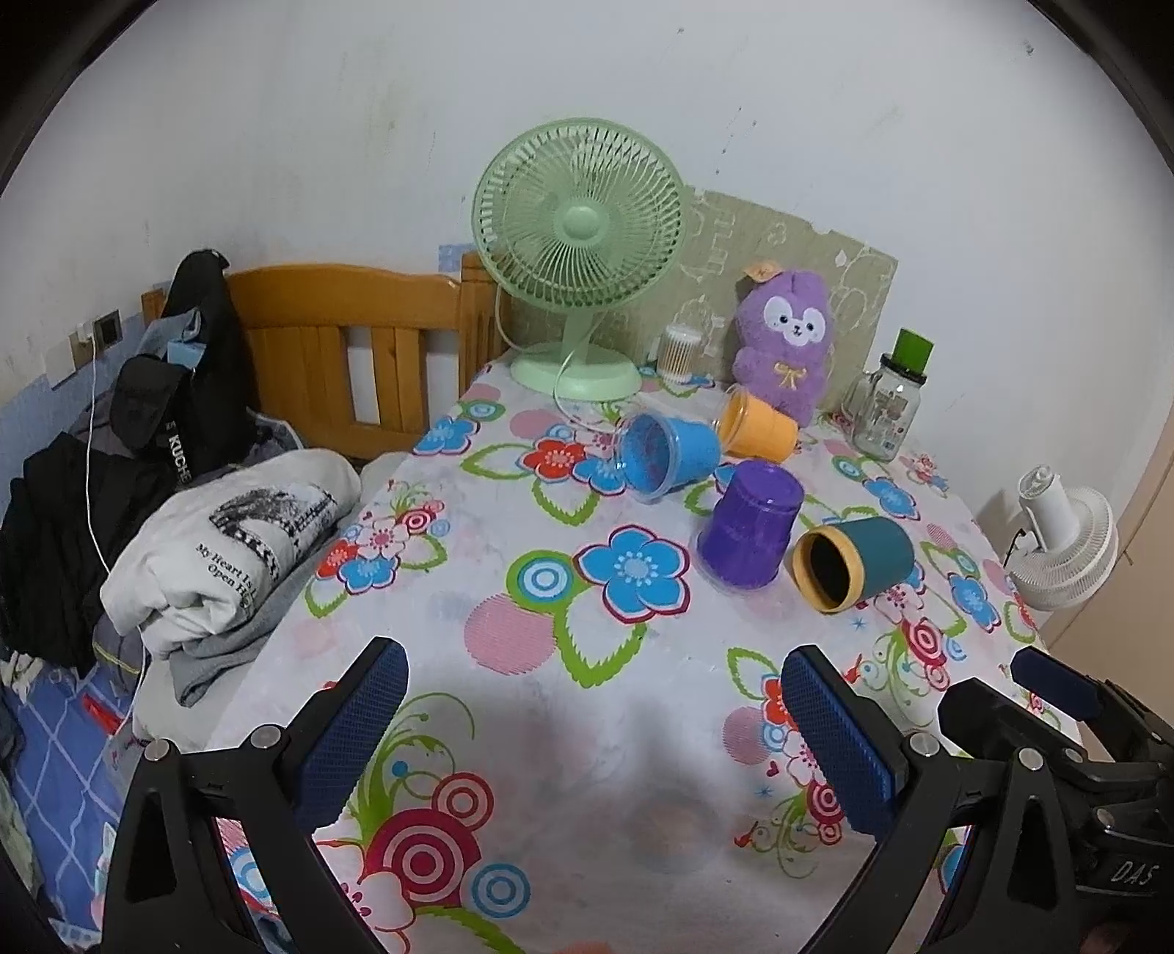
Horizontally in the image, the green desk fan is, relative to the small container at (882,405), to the left.
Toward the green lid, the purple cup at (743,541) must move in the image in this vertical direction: up.
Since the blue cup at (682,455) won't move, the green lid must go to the left in the image to meet it.
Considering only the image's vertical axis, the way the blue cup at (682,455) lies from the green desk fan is down.
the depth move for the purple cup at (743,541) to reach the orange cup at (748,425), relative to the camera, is farther
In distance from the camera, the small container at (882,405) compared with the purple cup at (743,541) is farther.
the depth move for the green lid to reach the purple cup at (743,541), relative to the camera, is closer
